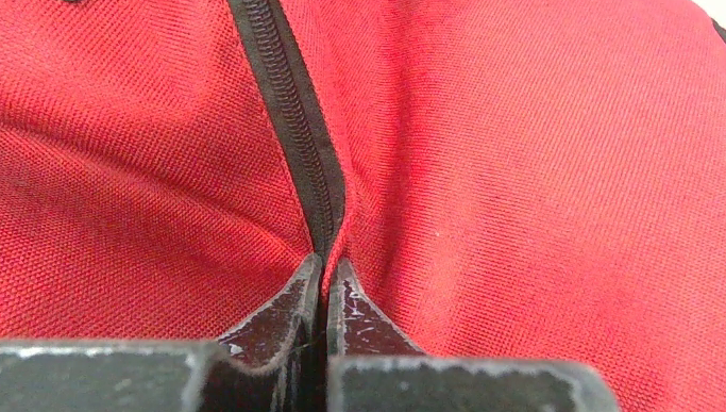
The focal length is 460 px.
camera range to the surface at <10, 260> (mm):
120
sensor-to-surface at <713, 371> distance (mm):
147
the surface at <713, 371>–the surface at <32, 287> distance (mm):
205
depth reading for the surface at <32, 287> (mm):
120
